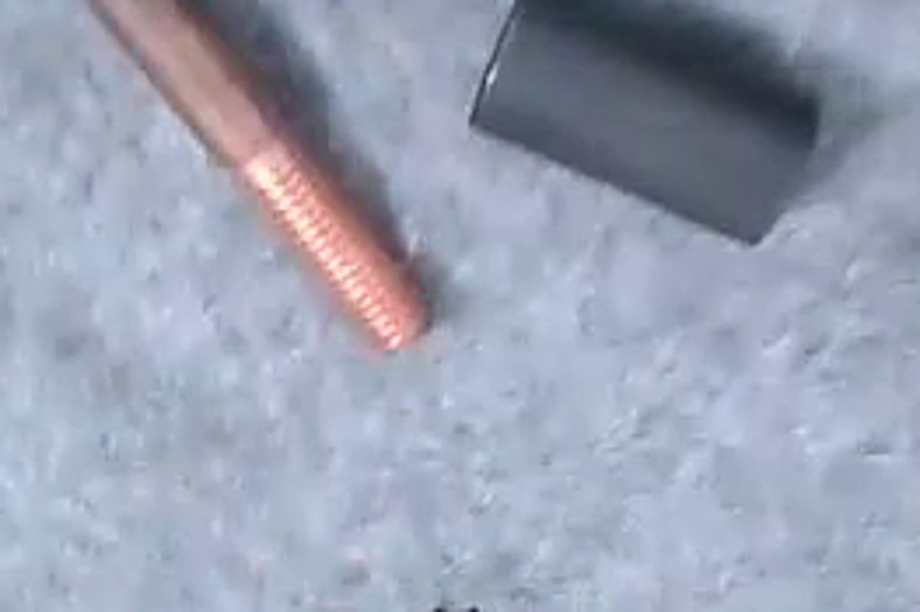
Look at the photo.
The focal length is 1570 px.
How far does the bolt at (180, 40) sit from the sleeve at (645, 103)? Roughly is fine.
2 in
